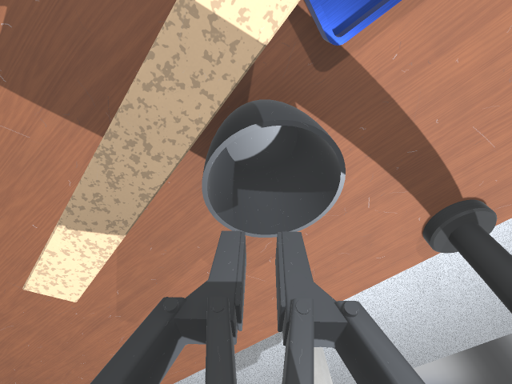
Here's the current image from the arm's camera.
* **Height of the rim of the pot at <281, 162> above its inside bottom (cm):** 8.2 centimeters
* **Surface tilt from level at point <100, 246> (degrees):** 0 degrees
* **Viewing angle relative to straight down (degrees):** 38 degrees
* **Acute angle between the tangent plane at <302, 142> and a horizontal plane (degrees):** 72 degrees
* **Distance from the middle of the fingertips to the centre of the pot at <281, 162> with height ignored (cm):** 3.7 centimeters
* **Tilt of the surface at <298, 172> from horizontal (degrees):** 76 degrees
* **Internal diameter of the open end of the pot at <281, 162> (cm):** 10.2 centimeters
